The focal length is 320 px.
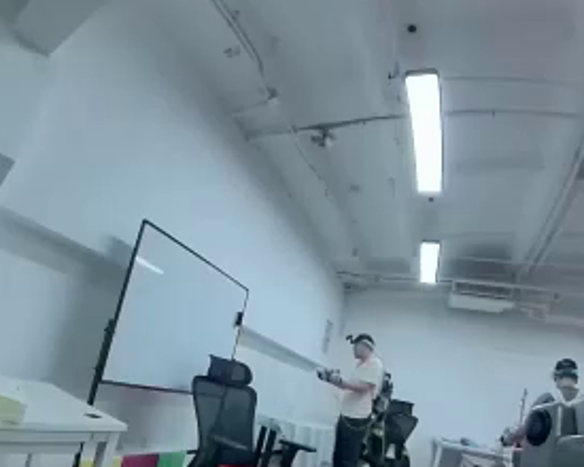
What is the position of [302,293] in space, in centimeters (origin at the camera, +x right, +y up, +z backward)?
(14.2, -71.5, -390.7)

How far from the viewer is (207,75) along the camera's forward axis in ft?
7.842

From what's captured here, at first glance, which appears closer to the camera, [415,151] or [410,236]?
[415,151]

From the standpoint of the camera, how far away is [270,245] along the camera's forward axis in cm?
319.3

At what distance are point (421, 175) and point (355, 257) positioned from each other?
86.22 inches

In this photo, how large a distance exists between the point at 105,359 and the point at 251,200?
1.958m

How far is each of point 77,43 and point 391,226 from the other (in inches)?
147.03

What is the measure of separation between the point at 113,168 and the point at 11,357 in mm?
1121

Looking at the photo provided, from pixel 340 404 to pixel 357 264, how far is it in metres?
2.391

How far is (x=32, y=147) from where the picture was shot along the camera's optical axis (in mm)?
1156

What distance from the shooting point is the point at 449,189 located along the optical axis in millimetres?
3490

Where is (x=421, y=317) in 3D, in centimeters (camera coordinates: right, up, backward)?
(205.0, -120.1, -498.6)

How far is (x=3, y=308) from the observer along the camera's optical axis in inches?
40.62

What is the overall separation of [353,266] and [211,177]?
3.170 meters

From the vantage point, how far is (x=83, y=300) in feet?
4.729

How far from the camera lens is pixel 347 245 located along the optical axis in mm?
4468

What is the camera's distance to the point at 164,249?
5.507 ft

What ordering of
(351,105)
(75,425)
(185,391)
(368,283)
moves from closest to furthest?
1. (75,425)
2. (185,391)
3. (351,105)
4. (368,283)

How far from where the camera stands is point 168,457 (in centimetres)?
151.2

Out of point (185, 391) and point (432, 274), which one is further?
point (432, 274)

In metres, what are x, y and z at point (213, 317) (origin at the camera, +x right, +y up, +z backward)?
(-0.508, -0.548, -2.041)

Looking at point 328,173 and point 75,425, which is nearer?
point 75,425

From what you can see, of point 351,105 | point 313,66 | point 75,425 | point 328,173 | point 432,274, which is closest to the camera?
point 75,425
